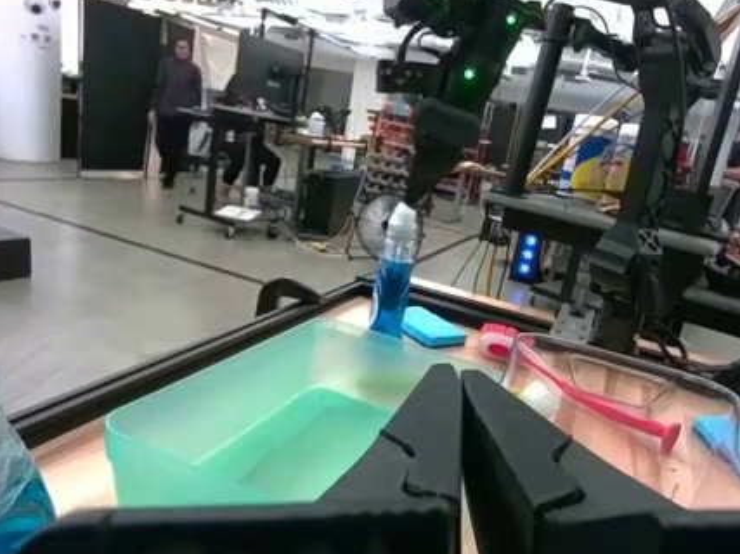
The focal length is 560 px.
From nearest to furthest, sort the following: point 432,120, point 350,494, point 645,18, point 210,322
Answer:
point 350,494 < point 432,120 < point 645,18 < point 210,322

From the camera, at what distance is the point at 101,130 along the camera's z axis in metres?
4.264

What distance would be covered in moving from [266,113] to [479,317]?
3592 mm

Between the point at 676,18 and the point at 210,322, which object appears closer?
the point at 676,18

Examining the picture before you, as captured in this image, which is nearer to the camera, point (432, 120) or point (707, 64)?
point (432, 120)

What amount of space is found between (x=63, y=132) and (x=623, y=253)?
16.147 feet

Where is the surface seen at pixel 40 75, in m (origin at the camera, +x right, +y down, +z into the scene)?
(-2.392, -1.471, 4.313)

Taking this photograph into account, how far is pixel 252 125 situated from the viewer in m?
4.148

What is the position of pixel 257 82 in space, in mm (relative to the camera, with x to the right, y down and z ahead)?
(-793, -1389, 4118)

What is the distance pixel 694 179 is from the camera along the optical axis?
0.991 metres

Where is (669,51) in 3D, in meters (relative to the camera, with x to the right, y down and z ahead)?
(0.337, -0.254, 0.608)

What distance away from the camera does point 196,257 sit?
317.8cm

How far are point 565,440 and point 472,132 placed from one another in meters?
0.474

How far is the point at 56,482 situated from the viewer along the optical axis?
0.384 meters

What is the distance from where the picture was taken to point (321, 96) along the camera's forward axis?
4.470 metres

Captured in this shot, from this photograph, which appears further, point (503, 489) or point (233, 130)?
point (233, 130)

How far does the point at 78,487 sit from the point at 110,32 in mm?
4440

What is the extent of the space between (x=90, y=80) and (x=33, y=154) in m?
0.832

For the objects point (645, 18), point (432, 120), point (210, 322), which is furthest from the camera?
point (210, 322)

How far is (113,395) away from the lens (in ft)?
1.597

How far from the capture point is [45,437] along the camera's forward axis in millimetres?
427

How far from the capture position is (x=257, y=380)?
1.505 feet

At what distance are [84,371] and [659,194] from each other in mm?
1920
